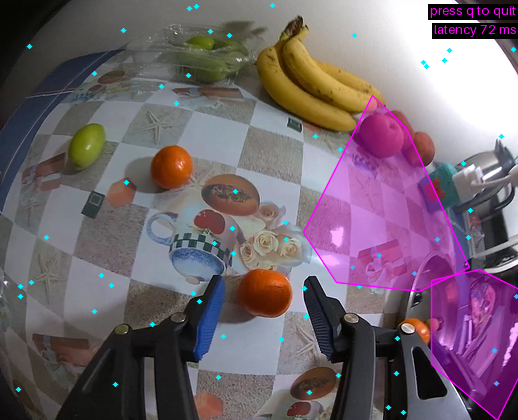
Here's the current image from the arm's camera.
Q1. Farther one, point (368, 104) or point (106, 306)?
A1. Point (368, 104).

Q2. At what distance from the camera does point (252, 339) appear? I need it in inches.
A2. 5.7 in.

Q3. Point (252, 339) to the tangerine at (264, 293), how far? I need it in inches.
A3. 2.1 in.

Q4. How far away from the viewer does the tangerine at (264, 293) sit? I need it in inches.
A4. 4.9 in.

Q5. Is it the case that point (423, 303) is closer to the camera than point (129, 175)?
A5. Nope.

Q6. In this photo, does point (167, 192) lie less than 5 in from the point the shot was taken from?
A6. Nope.

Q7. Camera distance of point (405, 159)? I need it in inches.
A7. 12.4 in.

